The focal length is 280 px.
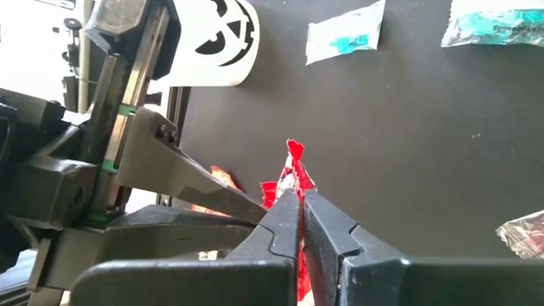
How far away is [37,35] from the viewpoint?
1.72m

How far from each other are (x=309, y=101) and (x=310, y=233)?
0.20 metres

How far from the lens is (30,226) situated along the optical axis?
3.88 inches

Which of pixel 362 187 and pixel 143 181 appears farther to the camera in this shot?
pixel 362 187

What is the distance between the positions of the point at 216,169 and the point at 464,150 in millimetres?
305

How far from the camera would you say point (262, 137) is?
1.103ft

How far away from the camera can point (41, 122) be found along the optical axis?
10.0 cm

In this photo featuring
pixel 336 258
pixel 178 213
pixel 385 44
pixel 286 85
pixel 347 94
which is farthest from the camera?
pixel 286 85

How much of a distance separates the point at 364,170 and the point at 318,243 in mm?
159

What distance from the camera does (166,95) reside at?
56.6 cm

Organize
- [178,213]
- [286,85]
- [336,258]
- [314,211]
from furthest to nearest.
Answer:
[286,85]
[178,213]
[314,211]
[336,258]

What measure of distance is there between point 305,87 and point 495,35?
15.5 centimetres

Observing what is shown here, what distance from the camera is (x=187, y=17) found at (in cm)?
25.7

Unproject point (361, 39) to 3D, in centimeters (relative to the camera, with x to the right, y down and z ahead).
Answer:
(7.2, -9.2, 22.3)

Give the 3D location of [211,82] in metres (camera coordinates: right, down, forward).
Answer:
(-0.071, -0.083, 0.332)

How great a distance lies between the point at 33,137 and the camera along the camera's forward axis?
10.0 cm

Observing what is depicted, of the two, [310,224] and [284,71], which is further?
[284,71]

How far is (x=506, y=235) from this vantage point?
0.492 ft

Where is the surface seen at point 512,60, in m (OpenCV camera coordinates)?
(0.131, -0.050, 0.148)

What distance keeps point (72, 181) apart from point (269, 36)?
0.28 meters

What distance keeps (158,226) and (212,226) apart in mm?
21

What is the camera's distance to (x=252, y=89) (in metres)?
0.36

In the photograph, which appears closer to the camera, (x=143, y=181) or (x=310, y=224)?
(x=310, y=224)
